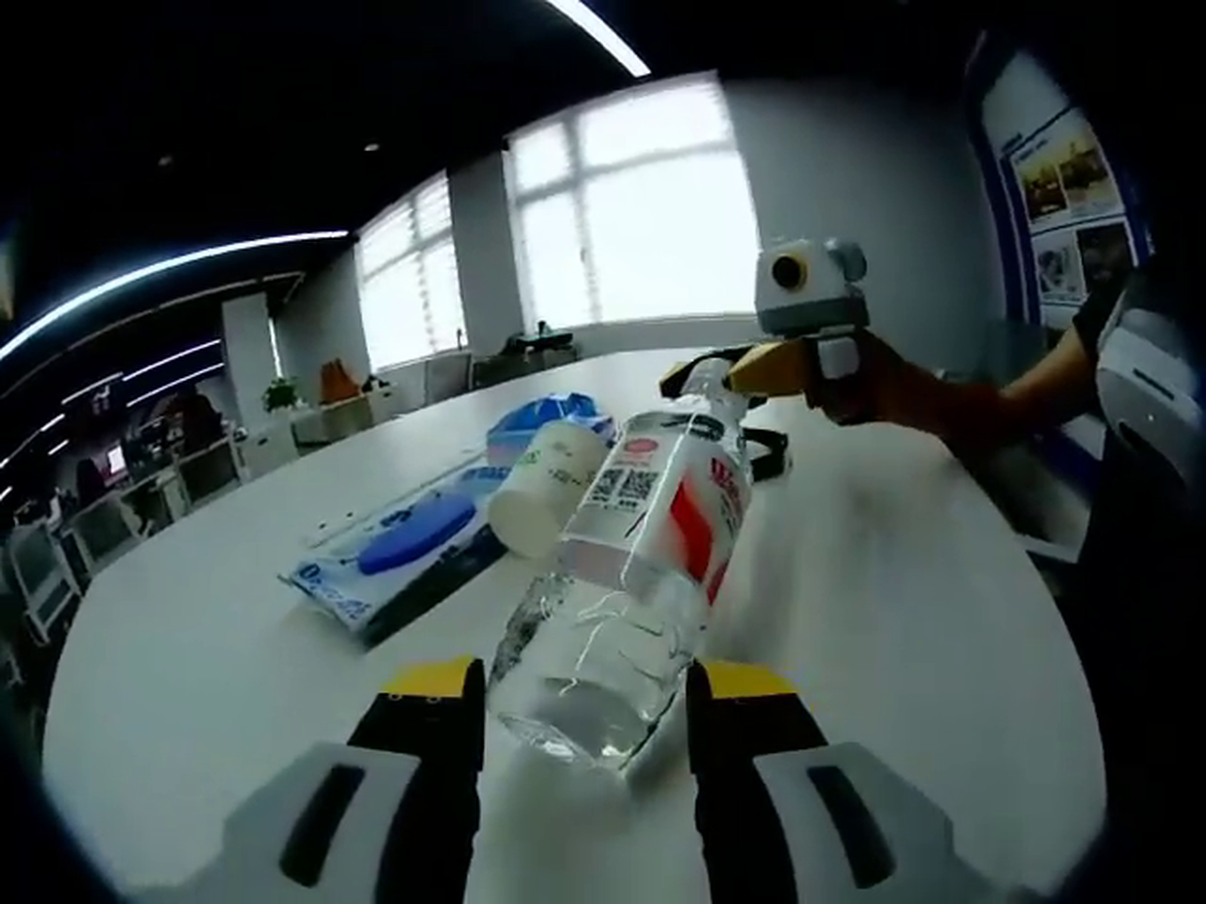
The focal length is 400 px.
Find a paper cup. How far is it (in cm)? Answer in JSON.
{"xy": [541, 490], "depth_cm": 24.4}
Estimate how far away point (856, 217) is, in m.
1.490
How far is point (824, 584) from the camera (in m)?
0.191
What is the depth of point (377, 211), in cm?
312.8
